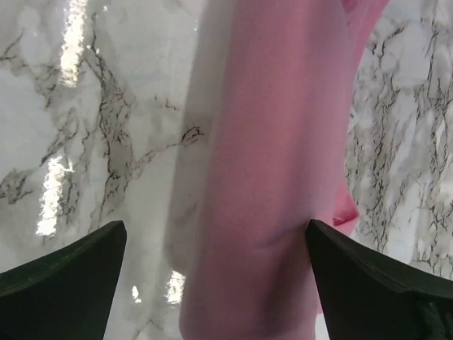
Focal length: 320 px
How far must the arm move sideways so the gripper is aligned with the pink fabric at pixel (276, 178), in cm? right: 2.6 cm
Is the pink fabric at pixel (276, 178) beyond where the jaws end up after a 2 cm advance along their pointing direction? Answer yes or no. no
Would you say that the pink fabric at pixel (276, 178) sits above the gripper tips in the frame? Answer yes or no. yes
